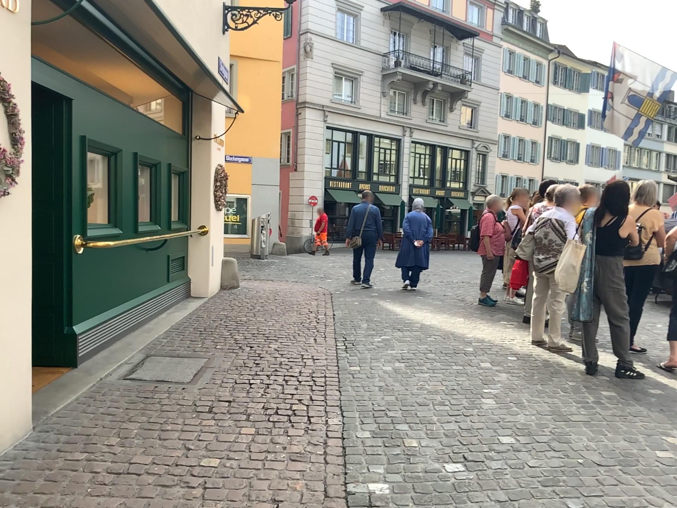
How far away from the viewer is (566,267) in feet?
15.9

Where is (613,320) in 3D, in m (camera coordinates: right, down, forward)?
(2.29, 0.54, 4.61)

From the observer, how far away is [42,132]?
13.2 ft

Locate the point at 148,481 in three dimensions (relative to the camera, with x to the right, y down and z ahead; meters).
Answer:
(-0.88, 1.08, 2.67)

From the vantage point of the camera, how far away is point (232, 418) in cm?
355

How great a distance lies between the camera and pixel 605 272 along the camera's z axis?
15.0ft

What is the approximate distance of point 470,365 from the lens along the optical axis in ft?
15.8

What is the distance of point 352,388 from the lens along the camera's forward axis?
4254mm

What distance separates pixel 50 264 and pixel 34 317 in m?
0.41

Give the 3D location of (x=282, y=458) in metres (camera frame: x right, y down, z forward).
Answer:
(-0.27, 1.09, 3.03)

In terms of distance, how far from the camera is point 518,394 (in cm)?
405

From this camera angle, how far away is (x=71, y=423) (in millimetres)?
3318

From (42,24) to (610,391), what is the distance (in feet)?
14.3

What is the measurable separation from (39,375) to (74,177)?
1484mm

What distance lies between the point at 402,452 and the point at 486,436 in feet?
1.79

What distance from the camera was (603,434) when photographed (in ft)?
11.0

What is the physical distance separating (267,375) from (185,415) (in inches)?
39.6

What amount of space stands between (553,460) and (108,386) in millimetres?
2951
